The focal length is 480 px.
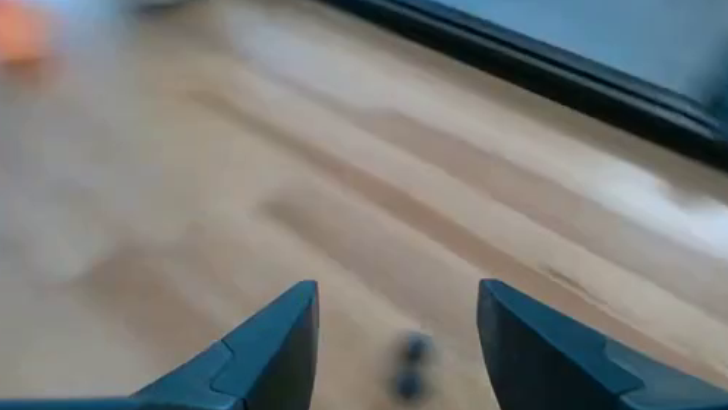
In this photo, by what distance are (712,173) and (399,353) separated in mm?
218

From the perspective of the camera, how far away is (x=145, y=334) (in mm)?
228

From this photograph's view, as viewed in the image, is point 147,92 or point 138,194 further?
point 147,92

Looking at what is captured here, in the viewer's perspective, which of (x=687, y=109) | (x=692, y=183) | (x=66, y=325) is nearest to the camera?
(x=66, y=325)

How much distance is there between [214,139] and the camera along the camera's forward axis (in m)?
0.315

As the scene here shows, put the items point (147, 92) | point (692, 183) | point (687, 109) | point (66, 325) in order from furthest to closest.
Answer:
point (147, 92) > point (687, 109) > point (692, 183) > point (66, 325)

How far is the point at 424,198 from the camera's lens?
28.3cm

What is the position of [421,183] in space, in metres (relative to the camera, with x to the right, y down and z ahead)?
(0.035, -0.013, 0.291)

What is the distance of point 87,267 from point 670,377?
0.264 metres

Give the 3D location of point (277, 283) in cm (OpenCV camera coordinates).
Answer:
(-4.5, 4.1, 24.8)

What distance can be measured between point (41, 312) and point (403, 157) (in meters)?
0.217

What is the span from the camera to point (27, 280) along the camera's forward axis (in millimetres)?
243

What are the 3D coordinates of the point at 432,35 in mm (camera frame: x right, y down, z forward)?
(54, -133, 379)

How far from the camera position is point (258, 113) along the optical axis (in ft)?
1.084

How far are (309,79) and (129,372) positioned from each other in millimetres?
230

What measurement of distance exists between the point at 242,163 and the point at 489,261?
0.162 meters

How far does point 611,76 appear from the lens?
32.6 centimetres

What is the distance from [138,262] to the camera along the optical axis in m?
0.253

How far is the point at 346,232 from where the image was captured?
26.9cm

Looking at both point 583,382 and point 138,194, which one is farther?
point 138,194

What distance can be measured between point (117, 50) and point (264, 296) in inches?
10.23

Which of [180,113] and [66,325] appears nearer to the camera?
[66,325]

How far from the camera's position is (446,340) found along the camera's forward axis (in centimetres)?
22.0
